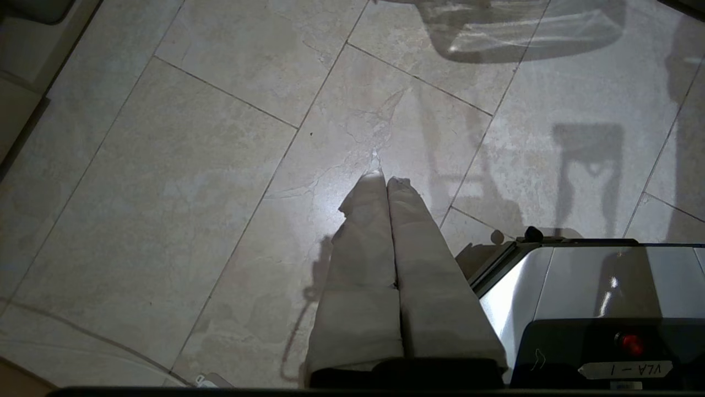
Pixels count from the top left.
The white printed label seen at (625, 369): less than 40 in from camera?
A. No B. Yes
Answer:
B.
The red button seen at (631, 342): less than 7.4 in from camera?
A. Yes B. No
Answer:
B.
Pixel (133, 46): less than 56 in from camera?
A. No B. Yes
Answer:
B.
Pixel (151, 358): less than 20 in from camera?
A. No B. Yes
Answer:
A.
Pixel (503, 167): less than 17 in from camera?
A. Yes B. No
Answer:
B.
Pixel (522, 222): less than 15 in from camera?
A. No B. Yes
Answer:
A.
